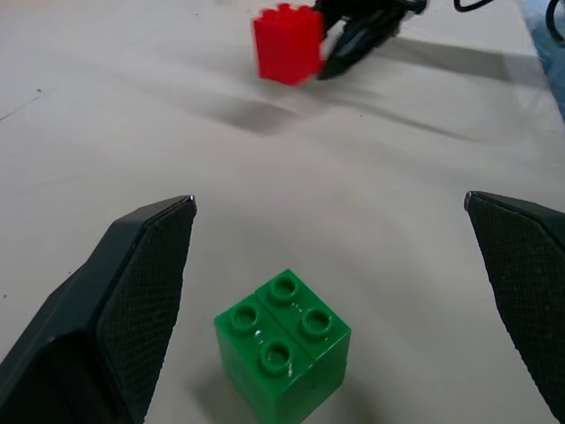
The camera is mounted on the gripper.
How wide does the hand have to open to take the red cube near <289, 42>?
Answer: 4.4cm
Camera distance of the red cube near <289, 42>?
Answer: 23.7cm
